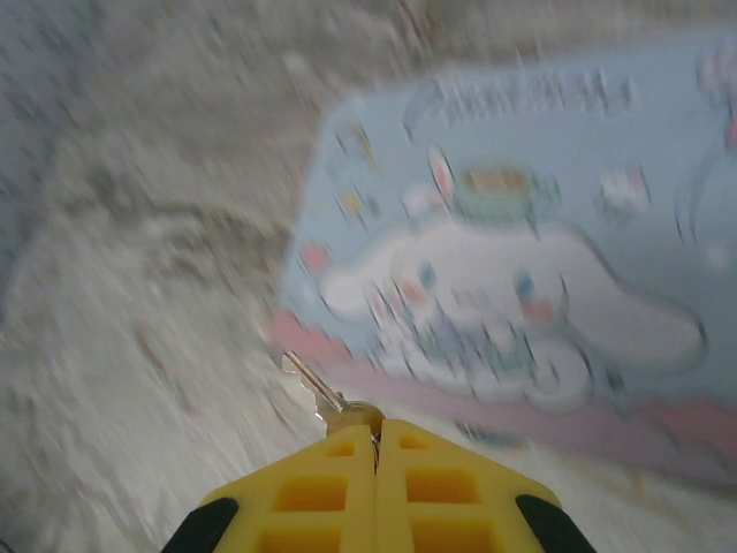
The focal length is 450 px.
> What distance is there between the surface at [166, 386] and the surface at [80, 59] (centimetres)? Just the number.
61.1
> Can you tell how far the surface at [402, 385] is from the camera (centimetres)? Just the number.
15.7
> Give me the range from the camera to the surface at [257, 234]. Answer in centimetres. Just the number.
33.5
> How far does the surface at [166, 386] lie from the point of view of this shot (centimetres)? Just the number.
34.8
